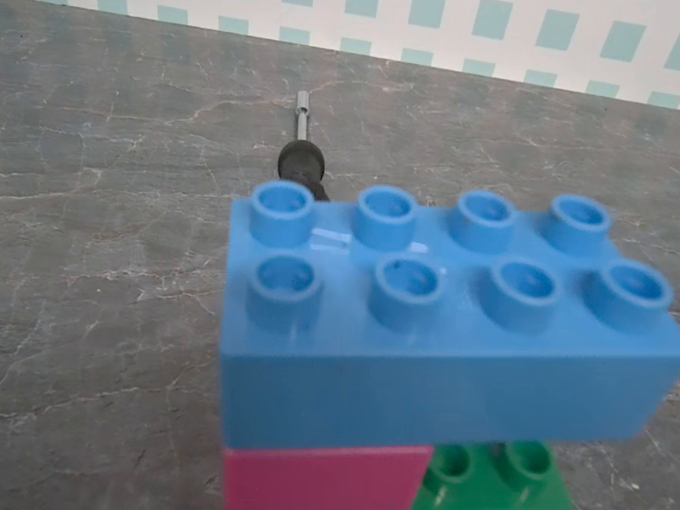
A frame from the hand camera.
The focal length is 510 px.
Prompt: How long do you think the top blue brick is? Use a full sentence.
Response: The estimated length of the top blue brick is 5.8cm.

